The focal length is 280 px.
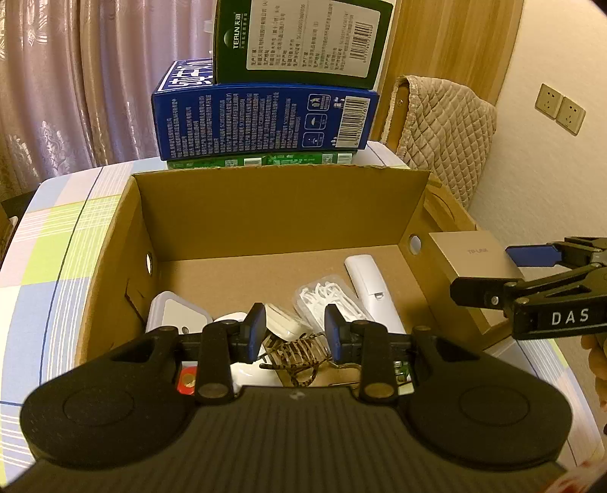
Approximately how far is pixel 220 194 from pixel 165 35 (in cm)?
112.3

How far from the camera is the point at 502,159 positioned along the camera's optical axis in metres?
0.733

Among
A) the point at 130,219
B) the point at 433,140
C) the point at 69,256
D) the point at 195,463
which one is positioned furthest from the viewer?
the point at 433,140

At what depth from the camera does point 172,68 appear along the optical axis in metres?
0.339

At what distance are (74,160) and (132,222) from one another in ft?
4.385

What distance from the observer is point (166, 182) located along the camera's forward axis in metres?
0.248

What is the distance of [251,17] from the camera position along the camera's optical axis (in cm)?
22.4

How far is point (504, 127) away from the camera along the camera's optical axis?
68.8 centimetres

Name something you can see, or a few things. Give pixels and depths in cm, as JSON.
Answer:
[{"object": "white remote", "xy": [374, 290], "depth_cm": 31.6}, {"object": "cardboard box", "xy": [280, 204], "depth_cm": 30.0}, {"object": "white lidded container", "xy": [176, 316], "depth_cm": 23.1}]

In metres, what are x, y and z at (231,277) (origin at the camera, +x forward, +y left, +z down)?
(0.325, 0.077, 0.042)

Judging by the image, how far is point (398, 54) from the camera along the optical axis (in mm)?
495

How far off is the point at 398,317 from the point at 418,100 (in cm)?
48.2

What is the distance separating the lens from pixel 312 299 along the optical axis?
0.953ft

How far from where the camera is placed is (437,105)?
22.27 inches

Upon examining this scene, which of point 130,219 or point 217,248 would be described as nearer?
point 130,219

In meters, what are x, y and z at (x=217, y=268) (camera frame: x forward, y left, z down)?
(0.331, 0.095, 0.033)

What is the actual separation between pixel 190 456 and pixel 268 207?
27.1cm
